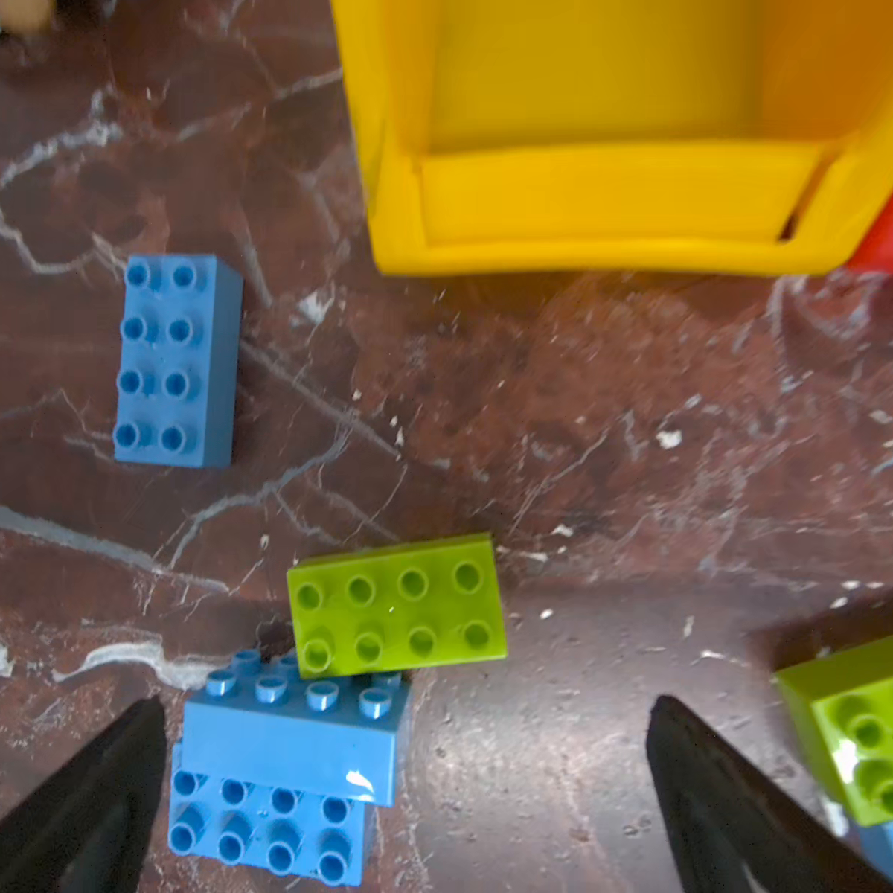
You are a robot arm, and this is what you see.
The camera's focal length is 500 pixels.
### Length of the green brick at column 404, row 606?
6.4 centimetres.

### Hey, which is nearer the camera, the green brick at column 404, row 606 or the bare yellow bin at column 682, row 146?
The bare yellow bin.

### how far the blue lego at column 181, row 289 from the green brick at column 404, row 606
11.6 centimetres.

